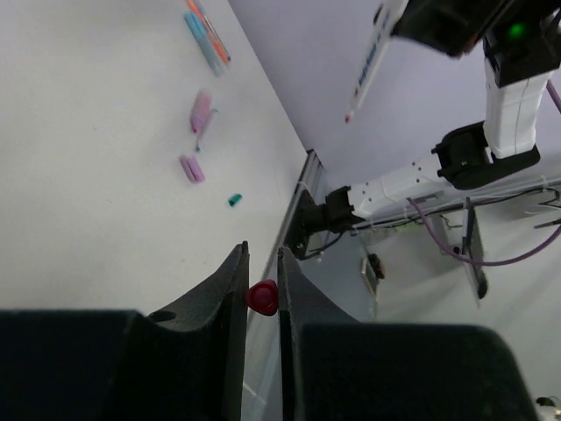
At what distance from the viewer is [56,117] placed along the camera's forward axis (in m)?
0.364

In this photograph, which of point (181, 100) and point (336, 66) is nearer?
point (181, 100)

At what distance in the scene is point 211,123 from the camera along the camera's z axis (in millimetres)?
605

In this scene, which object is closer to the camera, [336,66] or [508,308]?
[336,66]

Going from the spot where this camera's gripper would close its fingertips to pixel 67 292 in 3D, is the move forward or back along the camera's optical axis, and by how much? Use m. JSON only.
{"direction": "forward", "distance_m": 0.181}

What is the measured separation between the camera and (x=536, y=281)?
3.939 feet

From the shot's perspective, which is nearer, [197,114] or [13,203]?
[13,203]

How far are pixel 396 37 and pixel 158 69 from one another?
40.4cm

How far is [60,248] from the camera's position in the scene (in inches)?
13.16

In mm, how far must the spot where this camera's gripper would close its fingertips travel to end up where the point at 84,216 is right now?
296

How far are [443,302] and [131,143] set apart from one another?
1.339 m

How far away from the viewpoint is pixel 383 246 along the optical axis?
126.7 centimetres

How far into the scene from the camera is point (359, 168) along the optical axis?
3.350 ft

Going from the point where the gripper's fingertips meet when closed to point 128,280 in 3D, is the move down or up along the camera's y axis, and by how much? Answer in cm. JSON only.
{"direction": "down", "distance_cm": 5.9}

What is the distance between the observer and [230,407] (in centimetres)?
8.6

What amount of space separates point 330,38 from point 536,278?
1086mm

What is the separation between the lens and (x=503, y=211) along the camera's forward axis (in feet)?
3.508

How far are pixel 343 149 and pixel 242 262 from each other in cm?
91.8

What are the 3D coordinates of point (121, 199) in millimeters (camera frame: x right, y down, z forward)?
(-189, -16, 409)

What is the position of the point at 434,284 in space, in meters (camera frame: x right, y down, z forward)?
(0.606, 0.280, 1.333)

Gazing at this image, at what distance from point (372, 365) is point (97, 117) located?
45.7 centimetres

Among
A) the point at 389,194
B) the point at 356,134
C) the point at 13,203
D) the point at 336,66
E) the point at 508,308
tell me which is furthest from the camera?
the point at 508,308

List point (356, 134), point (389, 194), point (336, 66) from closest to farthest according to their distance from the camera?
point (389, 194), point (336, 66), point (356, 134)

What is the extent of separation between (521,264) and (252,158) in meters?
1.056

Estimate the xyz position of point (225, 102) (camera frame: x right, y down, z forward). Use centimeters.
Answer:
(-10.4, -21.4, 66.4)

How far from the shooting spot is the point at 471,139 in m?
0.561

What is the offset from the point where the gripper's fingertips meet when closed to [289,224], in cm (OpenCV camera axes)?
(2.9, 0.9, 60.0)
